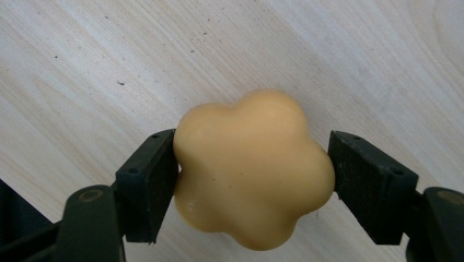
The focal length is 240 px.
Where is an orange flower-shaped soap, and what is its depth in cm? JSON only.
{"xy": [256, 176], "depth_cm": 7.5}
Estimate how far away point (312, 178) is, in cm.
7.6
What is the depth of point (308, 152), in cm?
7.8
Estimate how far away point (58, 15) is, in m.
0.133
